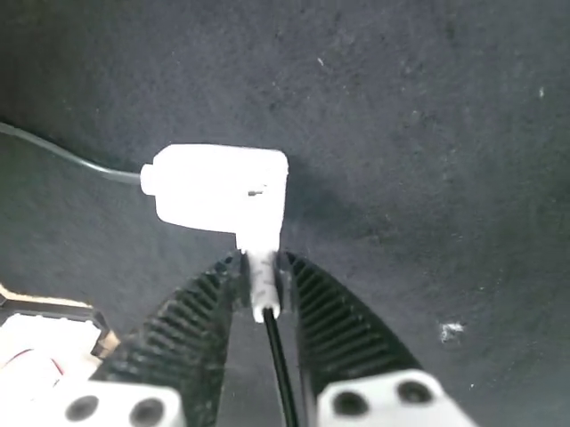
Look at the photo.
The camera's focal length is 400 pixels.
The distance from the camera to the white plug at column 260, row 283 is 127 millimetres.
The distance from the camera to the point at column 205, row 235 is 182 millimetres.
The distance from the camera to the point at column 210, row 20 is 135 millimetres.
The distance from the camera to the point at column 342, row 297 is 106 millimetres.
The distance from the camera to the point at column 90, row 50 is 144 millimetres.
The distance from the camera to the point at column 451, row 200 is 158 millimetres.
